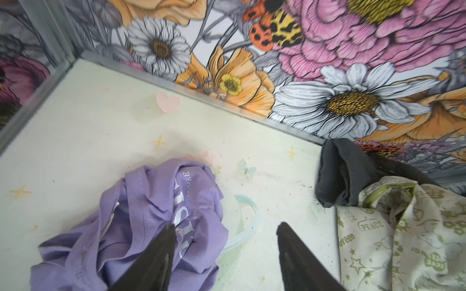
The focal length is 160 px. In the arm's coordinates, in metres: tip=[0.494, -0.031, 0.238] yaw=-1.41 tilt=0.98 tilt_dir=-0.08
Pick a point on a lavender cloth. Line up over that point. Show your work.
Lavender cloth: pixel (173, 193)
Where the gripper would land: (187, 232)
Gap right in the picture ≈ -0.025 m
Gap up in the picture ≈ 0.048 m
Picture right, in the arm's axes = (cos(yaw), sin(yaw)) = (cos(-1.41), sin(-1.41)) = (0.160, -0.987)
Picture up, in the arm's axes = (-sin(yaw), cos(yaw)) = (0.987, 0.160)
Move = gap right · picture right + gap up · picture up = -0.025 · (0.160, -0.987) + 0.048 · (0.987, 0.160) = (0.043, 0.032) m
New position = tip + move = (0.494, -0.031) + (0.043, 0.032) = (0.537, 0.001) m
Distance to move = √(0.043² + 0.032²) = 0.054 m
Lined up before the move (within 0.02 m)? 0.054 ≥ 0.02, so no
